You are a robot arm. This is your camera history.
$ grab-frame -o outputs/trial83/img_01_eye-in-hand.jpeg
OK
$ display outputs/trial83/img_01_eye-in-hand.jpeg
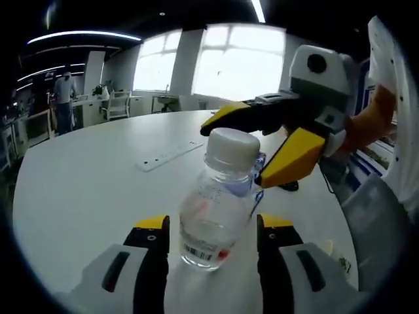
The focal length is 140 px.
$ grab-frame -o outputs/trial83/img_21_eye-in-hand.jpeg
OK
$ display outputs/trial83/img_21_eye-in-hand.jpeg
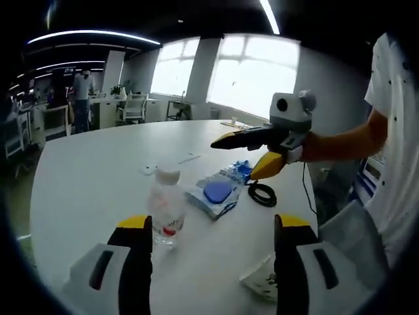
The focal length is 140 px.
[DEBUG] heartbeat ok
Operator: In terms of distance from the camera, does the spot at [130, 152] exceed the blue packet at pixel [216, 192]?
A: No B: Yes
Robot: B
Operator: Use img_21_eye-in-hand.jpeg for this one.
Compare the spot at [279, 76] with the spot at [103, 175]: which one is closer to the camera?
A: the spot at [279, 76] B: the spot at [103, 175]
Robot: B
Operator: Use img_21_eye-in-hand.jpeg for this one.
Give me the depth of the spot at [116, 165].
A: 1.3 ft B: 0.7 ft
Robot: A
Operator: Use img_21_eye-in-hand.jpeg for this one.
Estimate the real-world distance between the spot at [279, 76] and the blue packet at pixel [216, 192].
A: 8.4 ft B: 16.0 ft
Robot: A
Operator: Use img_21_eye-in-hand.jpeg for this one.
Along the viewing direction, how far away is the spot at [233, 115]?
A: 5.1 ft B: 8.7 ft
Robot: B
